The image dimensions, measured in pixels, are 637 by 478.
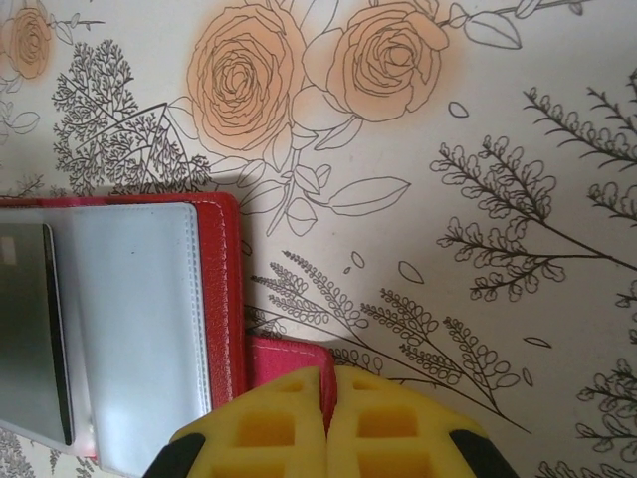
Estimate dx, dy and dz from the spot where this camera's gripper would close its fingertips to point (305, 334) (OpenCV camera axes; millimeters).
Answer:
(-6, -10, 12)

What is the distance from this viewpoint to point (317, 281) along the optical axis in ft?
0.334

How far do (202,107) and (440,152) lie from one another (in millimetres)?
70

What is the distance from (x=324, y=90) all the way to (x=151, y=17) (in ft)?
0.219

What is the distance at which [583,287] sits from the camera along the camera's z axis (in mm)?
75

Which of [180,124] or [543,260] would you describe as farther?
[180,124]

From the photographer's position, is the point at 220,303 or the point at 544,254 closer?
the point at 544,254

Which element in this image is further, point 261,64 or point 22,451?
point 22,451

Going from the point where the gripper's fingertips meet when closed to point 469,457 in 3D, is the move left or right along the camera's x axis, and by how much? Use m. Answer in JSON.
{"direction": "right", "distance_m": 0.020}

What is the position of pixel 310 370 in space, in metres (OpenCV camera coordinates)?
(-0.003, 0.030, 0.087)

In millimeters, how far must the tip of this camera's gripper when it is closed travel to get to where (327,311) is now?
19

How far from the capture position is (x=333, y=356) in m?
0.102

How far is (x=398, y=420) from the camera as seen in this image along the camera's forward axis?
7.1cm

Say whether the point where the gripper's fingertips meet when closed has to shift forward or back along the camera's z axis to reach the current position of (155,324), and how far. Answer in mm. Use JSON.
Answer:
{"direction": "forward", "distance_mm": 24}

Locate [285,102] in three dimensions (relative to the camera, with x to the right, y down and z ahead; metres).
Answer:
(-0.009, -0.035, 0.101)

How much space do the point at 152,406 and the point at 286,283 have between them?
63 millimetres

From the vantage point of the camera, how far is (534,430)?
81 mm

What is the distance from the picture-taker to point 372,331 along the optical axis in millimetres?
96

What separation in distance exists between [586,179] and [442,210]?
2.7 centimetres

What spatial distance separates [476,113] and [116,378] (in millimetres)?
134

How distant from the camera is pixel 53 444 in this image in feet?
0.509

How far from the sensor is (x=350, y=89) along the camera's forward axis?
92 mm

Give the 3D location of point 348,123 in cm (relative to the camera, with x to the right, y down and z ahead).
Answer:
(0.7, -2.8, 9.3)

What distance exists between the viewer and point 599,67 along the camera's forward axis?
70mm

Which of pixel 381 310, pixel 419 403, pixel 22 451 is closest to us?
pixel 419 403

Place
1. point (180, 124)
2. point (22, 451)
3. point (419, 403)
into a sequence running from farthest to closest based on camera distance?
point (22, 451)
point (180, 124)
point (419, 403)

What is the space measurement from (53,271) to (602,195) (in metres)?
0.163
